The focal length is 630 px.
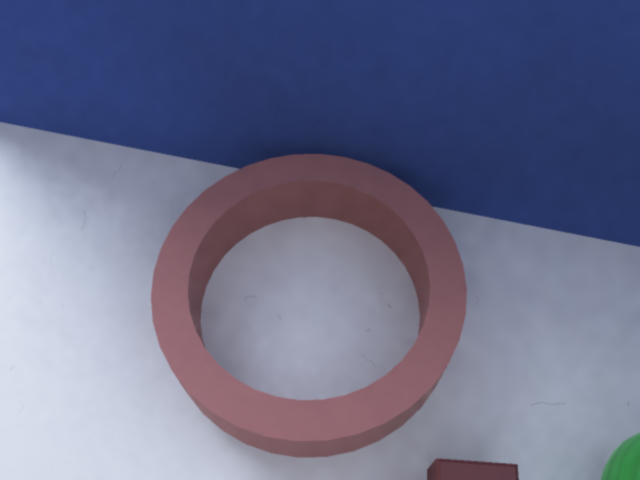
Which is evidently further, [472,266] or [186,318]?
[472,266]

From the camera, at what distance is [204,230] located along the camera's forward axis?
0.21 m

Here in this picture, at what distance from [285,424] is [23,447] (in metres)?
0.09

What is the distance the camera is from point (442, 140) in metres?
0.21

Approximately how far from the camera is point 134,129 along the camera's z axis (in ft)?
0.80

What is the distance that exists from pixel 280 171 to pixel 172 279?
0.05 metres

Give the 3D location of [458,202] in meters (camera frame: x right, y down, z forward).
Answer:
(0.051, -0.014, 0.235)

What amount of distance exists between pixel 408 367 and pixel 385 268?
5.1 centimetres

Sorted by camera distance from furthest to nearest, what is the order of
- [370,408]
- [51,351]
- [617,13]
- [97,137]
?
[97,137]
[51,351]
[370,408]
[617,13]

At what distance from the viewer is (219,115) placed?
0.733 ft

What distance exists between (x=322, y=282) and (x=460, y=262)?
0.05 meters

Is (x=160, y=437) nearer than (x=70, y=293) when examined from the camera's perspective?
Yes

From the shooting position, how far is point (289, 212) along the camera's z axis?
23.4 centimetres

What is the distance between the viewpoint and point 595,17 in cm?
15.5

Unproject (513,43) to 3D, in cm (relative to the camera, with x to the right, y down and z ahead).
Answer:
(5.1, -5.2, 16.7)

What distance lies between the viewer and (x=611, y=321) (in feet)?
0.72

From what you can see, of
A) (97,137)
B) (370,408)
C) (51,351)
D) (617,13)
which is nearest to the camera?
(617,13)

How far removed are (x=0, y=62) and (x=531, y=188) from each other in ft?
0.63

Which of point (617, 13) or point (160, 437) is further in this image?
point (160, 437)

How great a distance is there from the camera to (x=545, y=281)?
0.740ft

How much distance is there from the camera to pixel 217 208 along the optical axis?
213 mm

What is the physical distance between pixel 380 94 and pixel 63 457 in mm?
149

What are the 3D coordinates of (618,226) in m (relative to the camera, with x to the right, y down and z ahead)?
(0.106, -0.005, 0.225)
